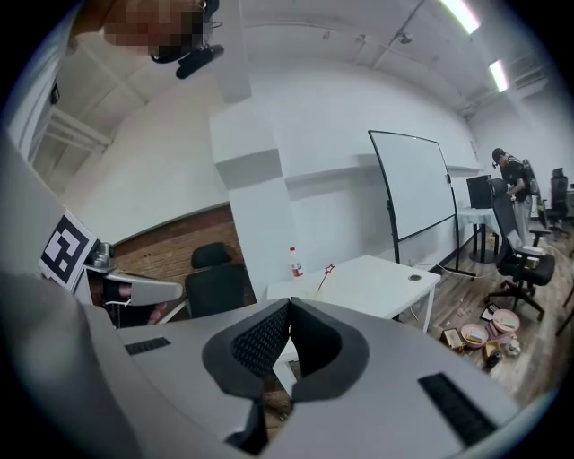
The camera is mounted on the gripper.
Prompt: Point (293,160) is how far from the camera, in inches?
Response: 36.1

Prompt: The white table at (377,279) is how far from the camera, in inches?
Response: 22.7

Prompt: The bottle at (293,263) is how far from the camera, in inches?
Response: 31.9

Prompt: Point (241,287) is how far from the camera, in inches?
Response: 34.5

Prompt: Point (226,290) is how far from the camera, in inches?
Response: 33.6

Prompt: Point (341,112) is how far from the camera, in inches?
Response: 37.3

